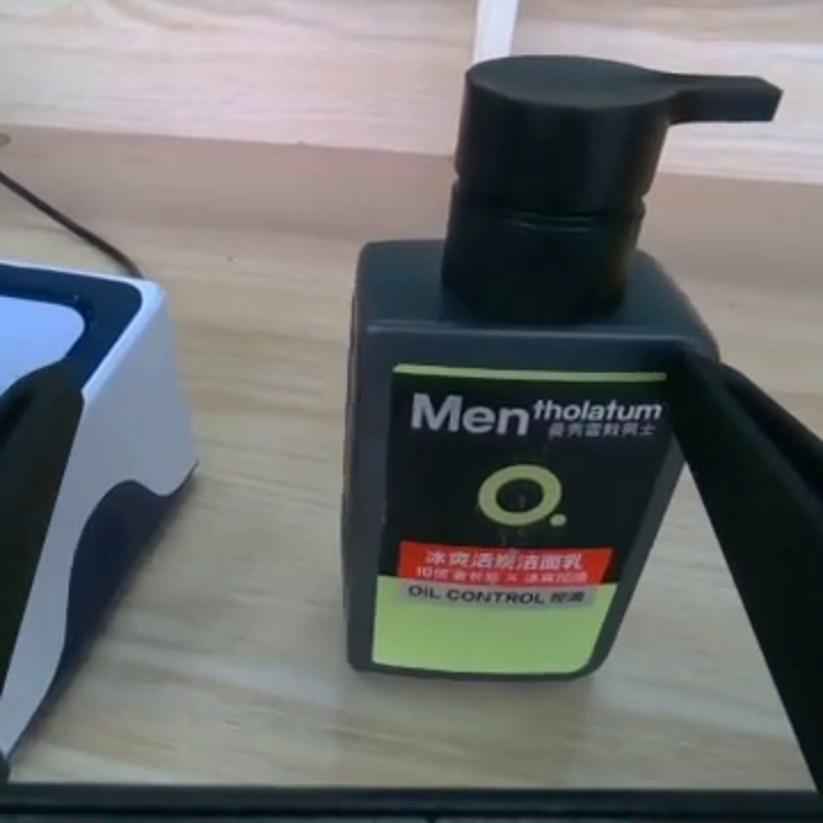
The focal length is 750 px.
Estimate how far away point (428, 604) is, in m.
0.163
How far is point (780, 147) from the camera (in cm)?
42.8
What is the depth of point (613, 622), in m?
0.162
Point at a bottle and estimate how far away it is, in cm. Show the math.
Location: (524, 321)
Edges: (352, 322), (661, 399)
Size in the image = sqrt((661 - 352)**2 + (399 - 322)**2) = 318 px
Physical size ~ 5.4 cm
Distance = focal length * physical size / size in the image = 750 * 5.4 / 318 = 12.7 cm
